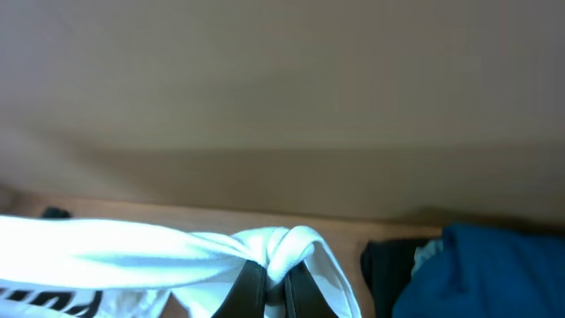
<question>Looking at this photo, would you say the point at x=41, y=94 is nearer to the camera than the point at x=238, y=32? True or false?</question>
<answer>False.</answer>
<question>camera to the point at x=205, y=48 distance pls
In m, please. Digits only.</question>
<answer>0.207</answer>
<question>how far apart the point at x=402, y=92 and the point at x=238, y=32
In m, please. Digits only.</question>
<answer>0.122</answer>
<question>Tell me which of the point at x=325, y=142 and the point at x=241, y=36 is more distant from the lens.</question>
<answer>point at x=325, y=142</answer>
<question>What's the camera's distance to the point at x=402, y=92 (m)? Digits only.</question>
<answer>0.206</answer>
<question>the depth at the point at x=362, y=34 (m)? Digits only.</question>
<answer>0.171</answer>
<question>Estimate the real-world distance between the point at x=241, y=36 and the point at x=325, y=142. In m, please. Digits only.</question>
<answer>0.135</answer>
